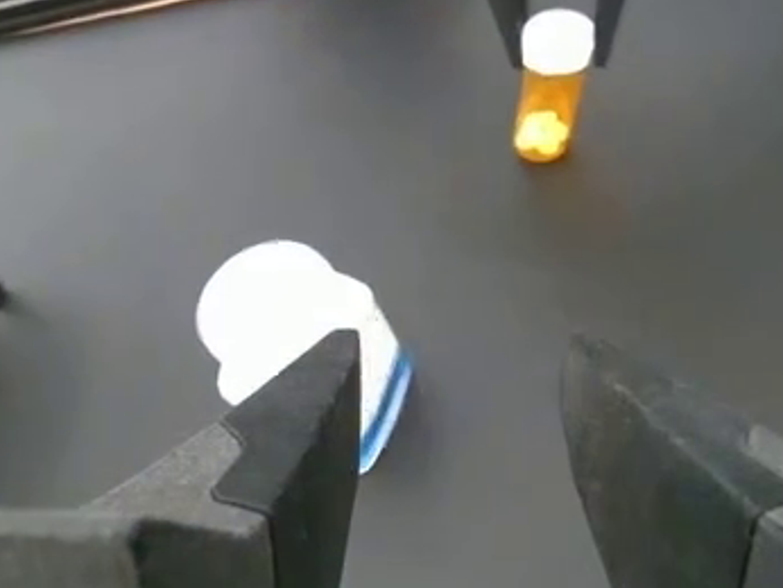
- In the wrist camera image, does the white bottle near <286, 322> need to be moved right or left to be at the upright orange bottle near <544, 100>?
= right
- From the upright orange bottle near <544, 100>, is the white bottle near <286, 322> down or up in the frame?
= down
